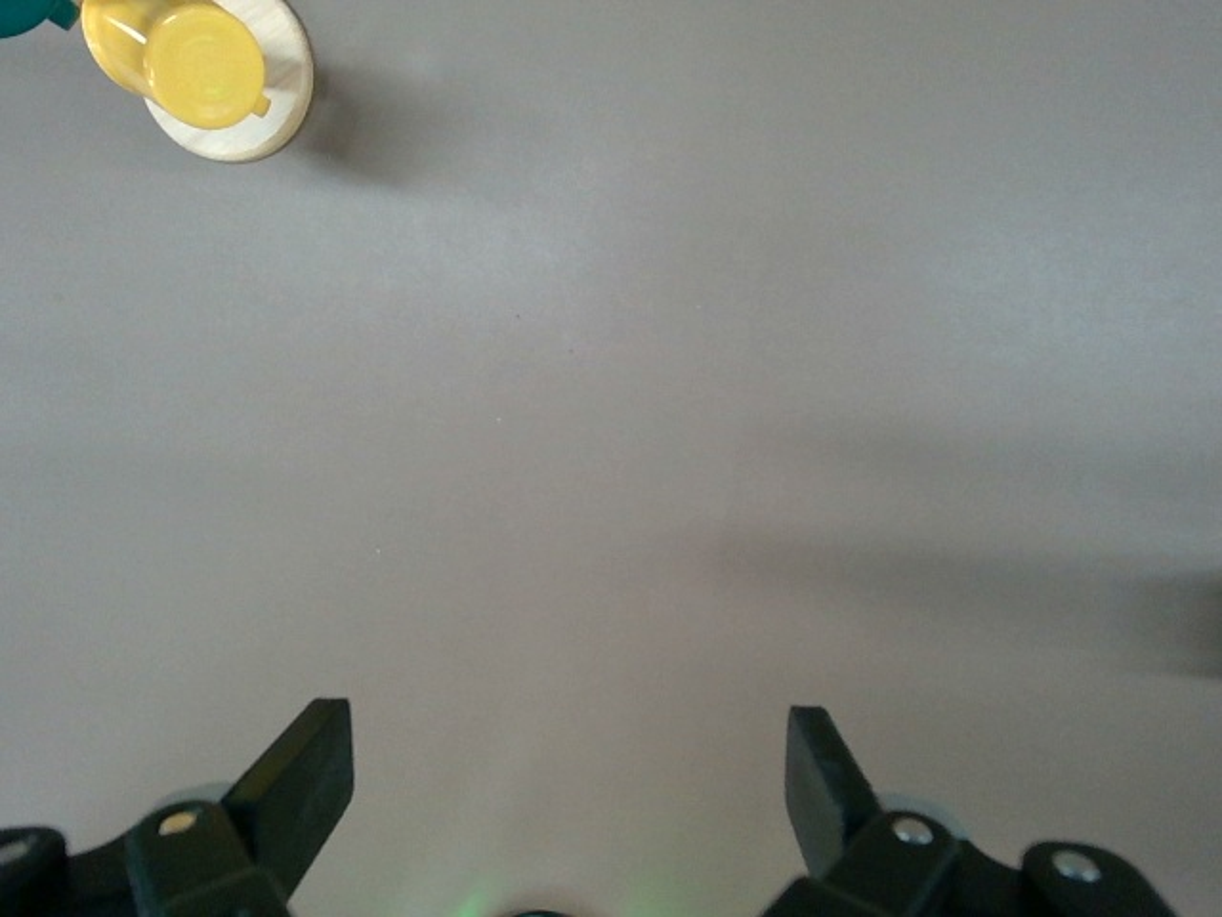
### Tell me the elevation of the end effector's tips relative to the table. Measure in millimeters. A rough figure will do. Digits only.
430

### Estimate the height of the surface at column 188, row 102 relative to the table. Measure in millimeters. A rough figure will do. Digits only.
148

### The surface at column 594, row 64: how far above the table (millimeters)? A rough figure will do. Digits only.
0

